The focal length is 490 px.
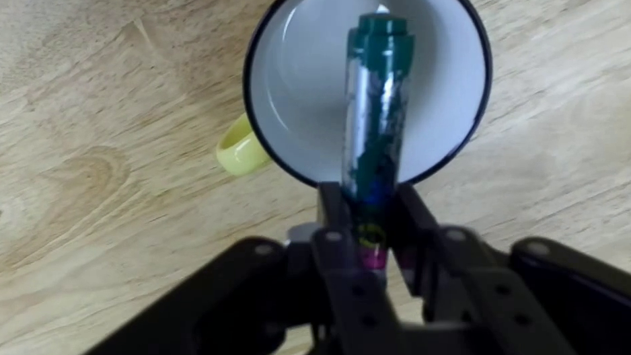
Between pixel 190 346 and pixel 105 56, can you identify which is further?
pixel 105 56

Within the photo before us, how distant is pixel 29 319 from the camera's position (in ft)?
1.15

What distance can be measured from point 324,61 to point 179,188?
0.481 ft

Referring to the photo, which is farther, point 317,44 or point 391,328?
point 317,44

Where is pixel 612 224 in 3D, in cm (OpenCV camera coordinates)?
(18.8, 3.0, 33.0)

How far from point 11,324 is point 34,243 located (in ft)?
0.26

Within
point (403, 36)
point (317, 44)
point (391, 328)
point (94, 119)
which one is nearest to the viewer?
point (391, 328)

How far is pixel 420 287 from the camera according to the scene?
144 mm

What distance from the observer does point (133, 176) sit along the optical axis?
0.991ft

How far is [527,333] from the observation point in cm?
8.9

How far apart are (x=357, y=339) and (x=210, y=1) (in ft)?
0.72

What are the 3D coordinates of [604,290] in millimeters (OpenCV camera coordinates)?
(60, 24, 110)

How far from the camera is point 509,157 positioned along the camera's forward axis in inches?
12.05

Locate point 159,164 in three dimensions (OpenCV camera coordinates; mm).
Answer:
(-97, -8, 299)

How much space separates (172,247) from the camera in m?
0.33

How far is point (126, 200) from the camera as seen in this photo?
0.31 metres

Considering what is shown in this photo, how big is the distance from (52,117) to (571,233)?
332mm

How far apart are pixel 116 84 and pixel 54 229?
113mm

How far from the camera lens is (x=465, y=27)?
187 mm

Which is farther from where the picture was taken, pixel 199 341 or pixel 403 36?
pixel 403 36

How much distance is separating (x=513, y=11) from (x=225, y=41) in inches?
6.11

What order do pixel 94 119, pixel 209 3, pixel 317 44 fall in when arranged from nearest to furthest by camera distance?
1. pixel 317 44
2. pixel 209 3
3. pixel 94 119

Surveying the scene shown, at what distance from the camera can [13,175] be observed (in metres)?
0.30
